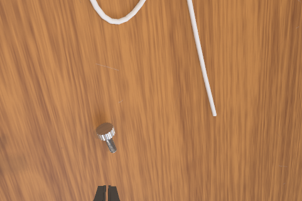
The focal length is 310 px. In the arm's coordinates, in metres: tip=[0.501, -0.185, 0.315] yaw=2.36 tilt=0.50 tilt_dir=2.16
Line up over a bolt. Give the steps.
Bolt: pixel (106, 135)
Going straight down, the gripper lands at: (7, 52)
Offset right in the picture ~ 0.111 m
Offset up in the picture ~ -0.118 m
Picture right, in the arm's axes = (cos(yaw), sin(yaw)) = (cos(2.36), sin(2.36)) = (-0.710, 0.704)
Picture up, in the arm's axes = (-sin(yaw), cos(yaw)) = (-0.704, -0.710)
Move = offset right * picture right + offset up * picture up = 0.111 * (-0.710, 0.704) + (-0.118) * (-0.704, -0.710) = (0.004, 0.162) m
New position = tip + move = (0.501, -0.185) + (0.004, 0.162) = (0.505, -0.023) m
Distance to move = sqrt(0.004**2 + 0.162**2) = 0.162 m
Lined up before moving (within 0.02 m)? 0.162 >= 0.02, so no
